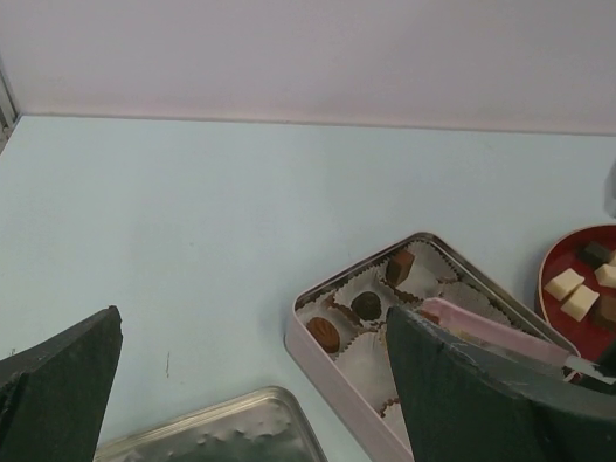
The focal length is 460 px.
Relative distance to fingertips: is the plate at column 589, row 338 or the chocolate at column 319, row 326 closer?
The chocolate is closer.

